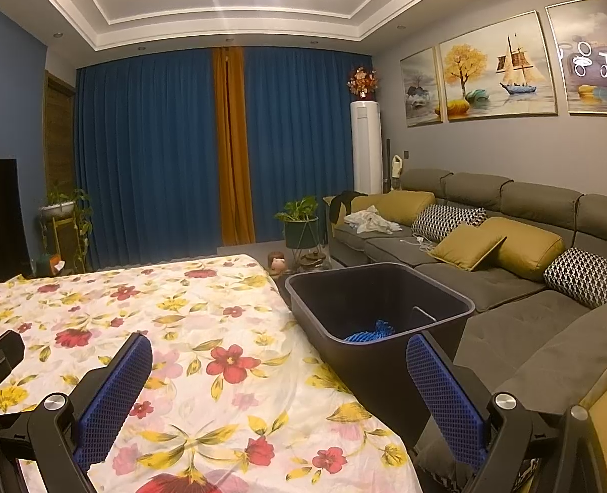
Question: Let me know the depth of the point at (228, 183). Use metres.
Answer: 3.34

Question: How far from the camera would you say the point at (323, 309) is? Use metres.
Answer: 0.52

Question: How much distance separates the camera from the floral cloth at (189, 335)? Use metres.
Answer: 0.41

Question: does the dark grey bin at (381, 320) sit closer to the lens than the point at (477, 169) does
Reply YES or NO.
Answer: YES

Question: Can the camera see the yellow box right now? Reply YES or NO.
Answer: NO

